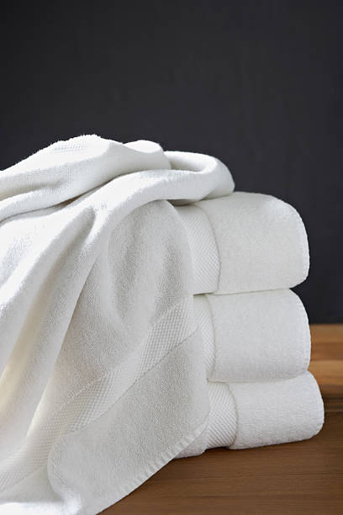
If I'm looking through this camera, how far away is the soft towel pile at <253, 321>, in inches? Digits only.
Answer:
45.0
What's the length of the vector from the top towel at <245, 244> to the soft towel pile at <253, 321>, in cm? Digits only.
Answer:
8.6
